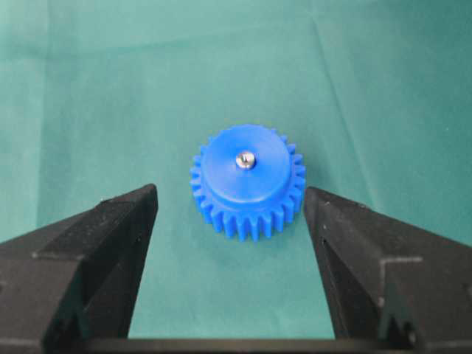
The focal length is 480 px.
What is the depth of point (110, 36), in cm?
43.3
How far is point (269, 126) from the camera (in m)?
0.379
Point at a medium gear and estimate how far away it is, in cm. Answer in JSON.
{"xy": [247, 181], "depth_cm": 30.9}
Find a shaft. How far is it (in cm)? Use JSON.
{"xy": [245, 159], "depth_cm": 31.3}
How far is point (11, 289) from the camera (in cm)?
8.2
